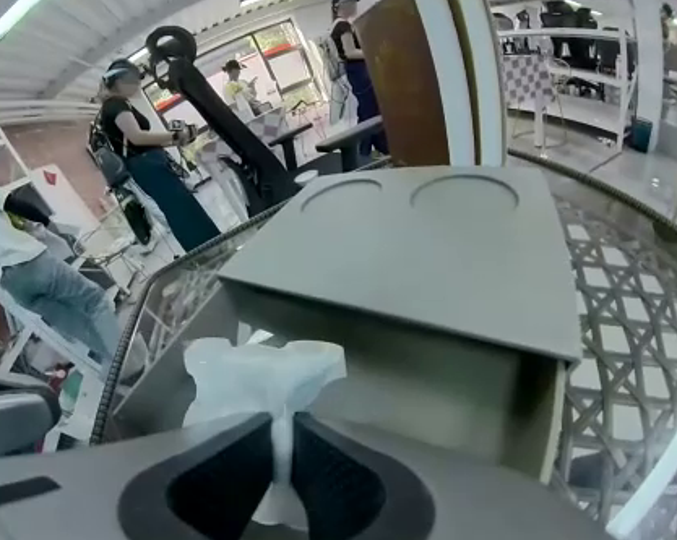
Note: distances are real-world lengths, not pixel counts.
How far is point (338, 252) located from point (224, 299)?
10.7 centimetres

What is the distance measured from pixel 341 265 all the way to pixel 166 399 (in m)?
0.173

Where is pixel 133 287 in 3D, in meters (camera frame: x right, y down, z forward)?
(-2.049, 0.145, 1.936)

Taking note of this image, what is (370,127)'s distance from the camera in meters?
0.677

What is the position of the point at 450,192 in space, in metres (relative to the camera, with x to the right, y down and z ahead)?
(0.090, -0.062, 0.190)

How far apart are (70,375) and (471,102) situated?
1.860m

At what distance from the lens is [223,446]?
6.1 centimetres

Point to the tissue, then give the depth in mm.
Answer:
[257,367], 109 mm

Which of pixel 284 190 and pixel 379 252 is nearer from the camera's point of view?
pixel 379 252

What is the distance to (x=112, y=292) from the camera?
5.423ft

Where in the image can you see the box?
(486,370)

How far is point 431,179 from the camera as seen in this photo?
211 mm

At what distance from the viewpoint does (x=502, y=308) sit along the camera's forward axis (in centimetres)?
10.4

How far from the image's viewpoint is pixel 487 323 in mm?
101

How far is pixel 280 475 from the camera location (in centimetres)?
8.6

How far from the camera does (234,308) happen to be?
202 mm

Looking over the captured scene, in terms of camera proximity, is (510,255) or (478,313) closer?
(478,313)

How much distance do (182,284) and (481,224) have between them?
0.360 metres

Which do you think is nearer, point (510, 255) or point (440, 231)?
point (510, 255)
